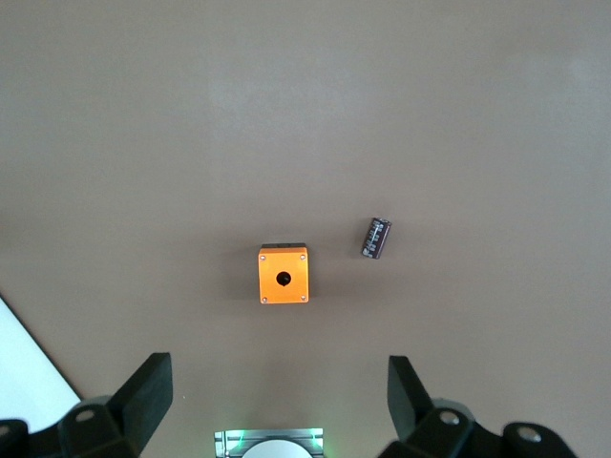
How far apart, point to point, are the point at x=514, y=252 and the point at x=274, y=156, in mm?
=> 427 millimeters.
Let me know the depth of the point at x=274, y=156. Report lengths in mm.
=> 569 millimeters.
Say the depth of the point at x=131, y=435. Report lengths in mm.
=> 117 millimeters.
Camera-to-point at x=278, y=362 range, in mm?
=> 641 millimeters.
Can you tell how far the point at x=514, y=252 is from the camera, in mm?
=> 615 millimeters.
